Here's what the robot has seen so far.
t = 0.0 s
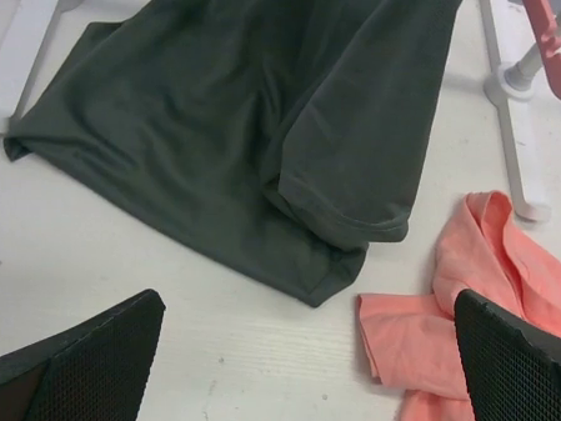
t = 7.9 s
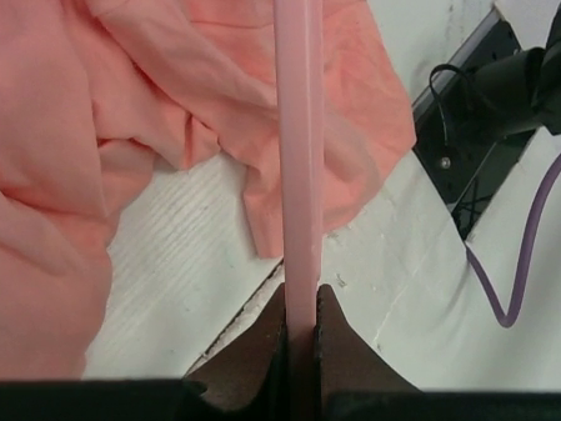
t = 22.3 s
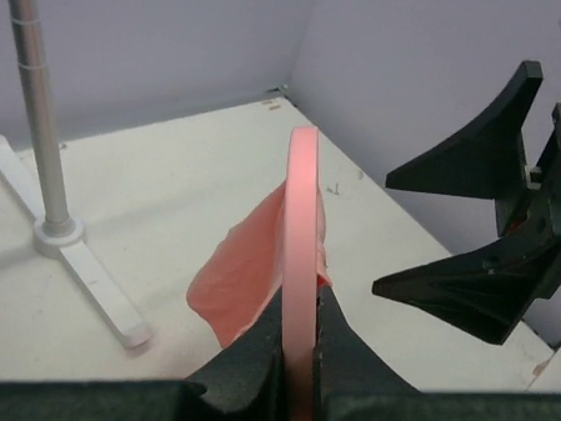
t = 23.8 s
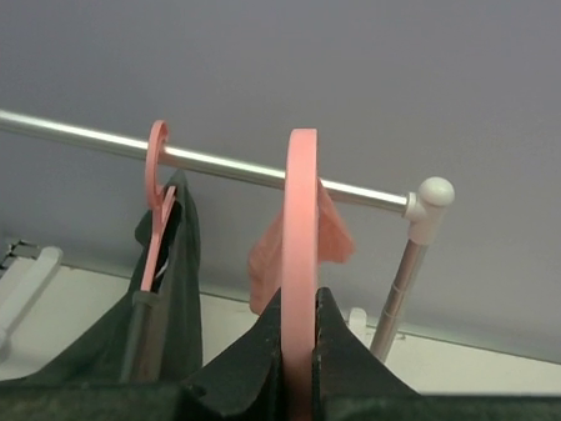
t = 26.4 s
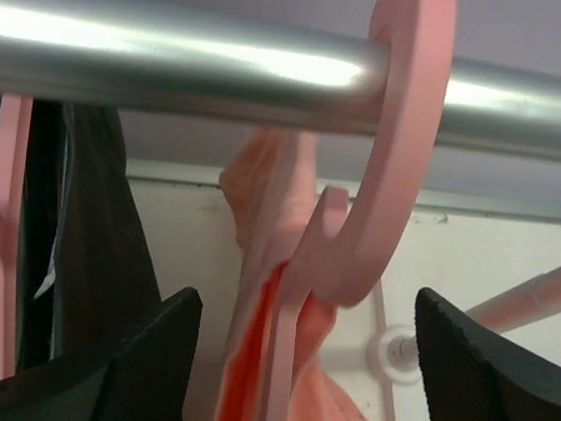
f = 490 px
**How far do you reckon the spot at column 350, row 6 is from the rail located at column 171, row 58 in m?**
0.293 metres.

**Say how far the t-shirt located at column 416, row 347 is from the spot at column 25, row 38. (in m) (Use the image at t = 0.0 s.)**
0.450 metres.

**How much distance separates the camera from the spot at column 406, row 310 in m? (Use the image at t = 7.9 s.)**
0.357 metres.

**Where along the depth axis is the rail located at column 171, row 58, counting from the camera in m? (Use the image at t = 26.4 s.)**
0.088 metres.

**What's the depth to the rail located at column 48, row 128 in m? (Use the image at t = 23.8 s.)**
0.428 metres.

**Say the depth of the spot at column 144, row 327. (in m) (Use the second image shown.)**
0.257 metres.

